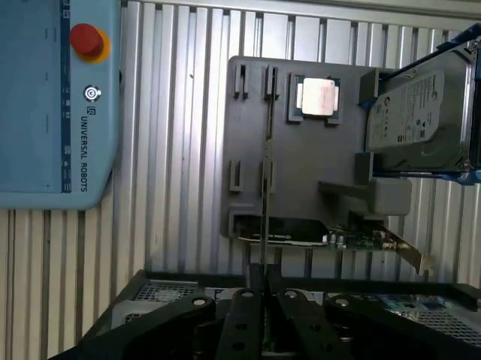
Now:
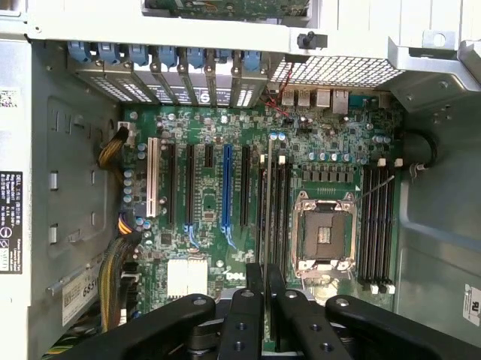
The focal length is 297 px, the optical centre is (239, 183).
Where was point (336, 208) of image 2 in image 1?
out of view
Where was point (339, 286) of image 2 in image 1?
out of view
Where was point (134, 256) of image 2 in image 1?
out of view
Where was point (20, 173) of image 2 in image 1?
out of view
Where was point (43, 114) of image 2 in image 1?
out of view
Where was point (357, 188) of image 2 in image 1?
out of view
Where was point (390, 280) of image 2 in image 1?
out of view
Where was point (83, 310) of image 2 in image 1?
out of view
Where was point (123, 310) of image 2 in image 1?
out of view
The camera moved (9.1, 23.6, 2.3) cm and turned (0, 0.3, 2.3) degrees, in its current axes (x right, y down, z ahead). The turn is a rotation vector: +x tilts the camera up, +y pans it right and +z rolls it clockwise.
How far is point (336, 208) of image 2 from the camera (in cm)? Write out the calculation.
Match in image 1: out of view, so can't triangulate
Depth ≈ 34.5 cm
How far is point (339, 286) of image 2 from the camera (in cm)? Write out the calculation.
Match in image 1: out of view, so can't triangulate
Depth ≈ 34.9 cm
